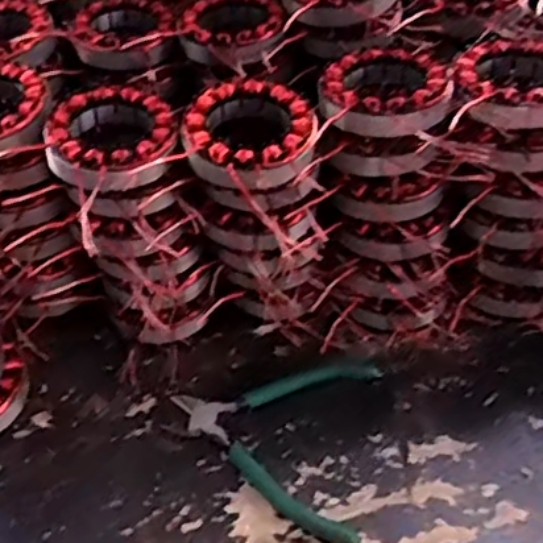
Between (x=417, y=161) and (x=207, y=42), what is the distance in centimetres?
18.7

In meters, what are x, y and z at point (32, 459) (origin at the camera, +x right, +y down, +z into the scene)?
(-0.166, 0.128, 0.523)

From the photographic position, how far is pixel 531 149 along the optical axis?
0.502m

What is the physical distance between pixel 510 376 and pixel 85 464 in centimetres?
30.6

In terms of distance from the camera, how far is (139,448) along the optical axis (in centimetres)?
52.9

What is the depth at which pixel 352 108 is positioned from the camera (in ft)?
1.595

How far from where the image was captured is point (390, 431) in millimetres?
542

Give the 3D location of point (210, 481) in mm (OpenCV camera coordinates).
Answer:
(-42, 136, 510)

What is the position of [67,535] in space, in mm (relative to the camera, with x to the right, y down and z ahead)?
(-129, 165, 485)

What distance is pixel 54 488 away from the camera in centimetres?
50.9

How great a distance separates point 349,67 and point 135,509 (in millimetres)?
329

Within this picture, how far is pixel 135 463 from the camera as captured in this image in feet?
1.710

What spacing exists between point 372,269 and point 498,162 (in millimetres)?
114

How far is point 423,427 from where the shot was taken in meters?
0.542

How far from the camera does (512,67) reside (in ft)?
1.749

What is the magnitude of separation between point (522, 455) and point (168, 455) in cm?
23.3

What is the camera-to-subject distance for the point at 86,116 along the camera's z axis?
0.495m

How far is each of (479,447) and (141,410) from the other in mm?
230
